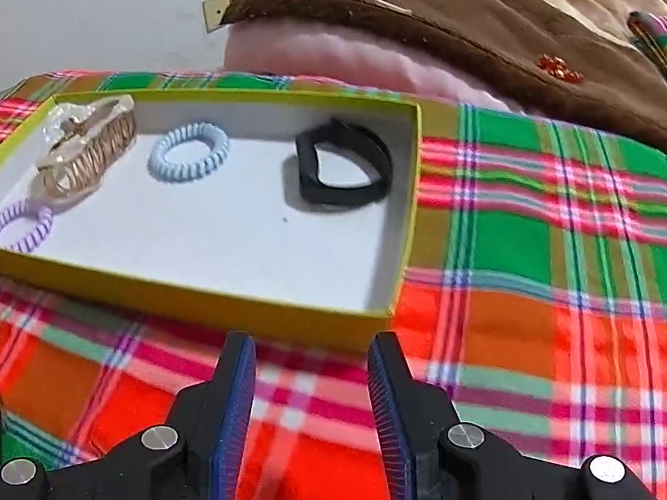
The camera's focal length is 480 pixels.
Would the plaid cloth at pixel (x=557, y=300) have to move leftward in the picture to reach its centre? Yes
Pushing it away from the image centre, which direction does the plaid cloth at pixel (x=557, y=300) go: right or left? Right
